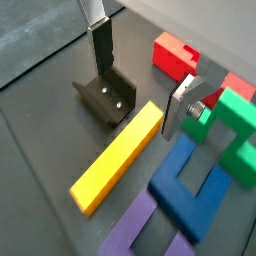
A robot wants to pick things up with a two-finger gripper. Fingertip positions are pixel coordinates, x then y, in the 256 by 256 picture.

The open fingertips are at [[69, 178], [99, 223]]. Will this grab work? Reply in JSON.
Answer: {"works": false, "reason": "off_balance"}

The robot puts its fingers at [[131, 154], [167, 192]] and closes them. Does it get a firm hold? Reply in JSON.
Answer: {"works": false, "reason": "finger_hits_object"}

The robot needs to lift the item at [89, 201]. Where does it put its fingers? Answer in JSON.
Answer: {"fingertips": [[108, 138], [138, 175]]}

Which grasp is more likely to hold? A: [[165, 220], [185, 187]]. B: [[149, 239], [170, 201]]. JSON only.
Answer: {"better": "A", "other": "finger_hits_object"}

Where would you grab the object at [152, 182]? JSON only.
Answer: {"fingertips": [[161, 220], [188, 187]]}

